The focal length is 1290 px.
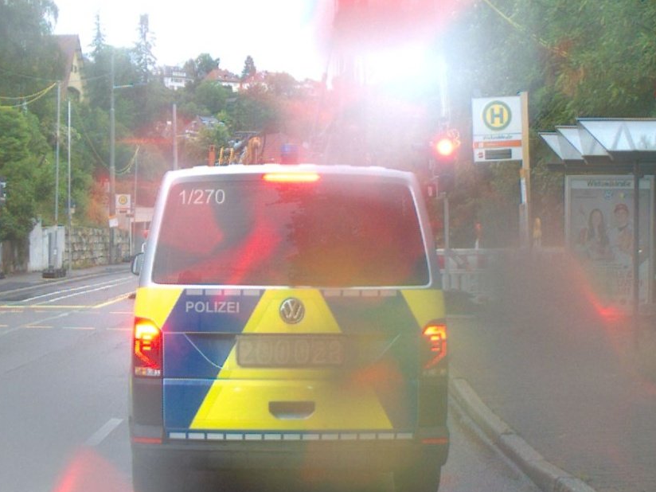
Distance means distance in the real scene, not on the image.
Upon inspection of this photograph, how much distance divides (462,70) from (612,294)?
15464 millimetres

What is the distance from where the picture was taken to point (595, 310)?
19.3 metres

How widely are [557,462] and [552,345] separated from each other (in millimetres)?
8300

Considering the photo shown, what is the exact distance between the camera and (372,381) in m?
7.03

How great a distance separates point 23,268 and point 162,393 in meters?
38.9

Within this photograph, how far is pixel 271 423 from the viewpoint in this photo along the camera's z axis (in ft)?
22.9

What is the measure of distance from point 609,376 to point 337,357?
23.7 ft

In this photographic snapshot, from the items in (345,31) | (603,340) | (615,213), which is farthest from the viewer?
(345,31)

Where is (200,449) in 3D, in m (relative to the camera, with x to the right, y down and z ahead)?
(-0.69, 1.05, 6.91)

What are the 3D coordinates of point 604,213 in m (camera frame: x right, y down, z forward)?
(4.09, -0.46, 19.32)

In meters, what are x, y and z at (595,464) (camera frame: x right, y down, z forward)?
(1.77, 1.38, 8.65)

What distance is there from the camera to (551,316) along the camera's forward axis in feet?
72.0

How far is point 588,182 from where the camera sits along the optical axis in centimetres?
1929

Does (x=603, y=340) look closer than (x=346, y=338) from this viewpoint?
No

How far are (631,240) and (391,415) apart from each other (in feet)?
42.7

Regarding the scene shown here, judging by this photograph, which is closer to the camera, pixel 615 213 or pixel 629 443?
pixel 629 443

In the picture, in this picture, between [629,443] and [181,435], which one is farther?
[629,443]

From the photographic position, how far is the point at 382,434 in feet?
23.0

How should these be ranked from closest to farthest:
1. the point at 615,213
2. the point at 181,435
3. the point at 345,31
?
the point at 181,435, the point at 615,213, the point at 345,31

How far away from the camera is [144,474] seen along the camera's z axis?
692 centimetres

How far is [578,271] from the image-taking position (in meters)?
19.3

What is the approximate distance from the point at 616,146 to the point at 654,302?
106 inches

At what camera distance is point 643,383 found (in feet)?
42.4
